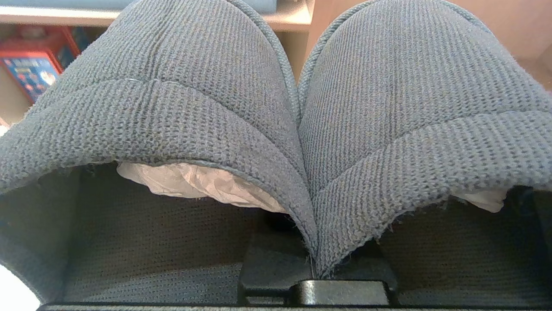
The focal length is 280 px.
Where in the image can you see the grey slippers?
(297, 108)

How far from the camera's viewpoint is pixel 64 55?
72.7 centimetres
